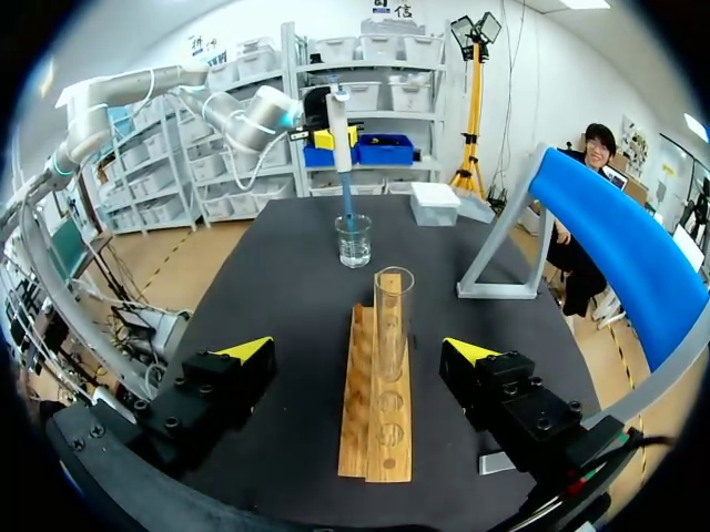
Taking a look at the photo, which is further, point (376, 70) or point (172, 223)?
point (172, 223)

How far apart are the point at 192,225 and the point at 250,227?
2217 mm

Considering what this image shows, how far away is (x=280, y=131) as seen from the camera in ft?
1.572

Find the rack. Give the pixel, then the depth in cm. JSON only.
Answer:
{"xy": [377, 400], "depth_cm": 17.4}

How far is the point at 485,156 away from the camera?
6.686 feet

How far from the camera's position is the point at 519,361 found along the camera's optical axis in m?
0.068

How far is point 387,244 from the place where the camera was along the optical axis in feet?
1.631

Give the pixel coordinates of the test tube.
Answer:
(391, 321)

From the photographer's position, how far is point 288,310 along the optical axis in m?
0.363

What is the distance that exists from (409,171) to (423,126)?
0.482 meters

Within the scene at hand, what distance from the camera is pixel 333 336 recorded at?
0.325m

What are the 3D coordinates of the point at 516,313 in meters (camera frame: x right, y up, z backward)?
(0.267, -0.093, -0.327)

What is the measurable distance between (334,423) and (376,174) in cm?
208.8

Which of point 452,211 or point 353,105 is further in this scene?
point 353,105

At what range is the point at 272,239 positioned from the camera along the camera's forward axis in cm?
52.9

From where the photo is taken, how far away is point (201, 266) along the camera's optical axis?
166.9 cm

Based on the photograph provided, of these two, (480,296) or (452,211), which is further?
(452,211)

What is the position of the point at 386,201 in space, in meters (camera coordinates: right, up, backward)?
(0.078, 0.166, -0.663)

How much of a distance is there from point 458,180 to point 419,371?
166.2 cm
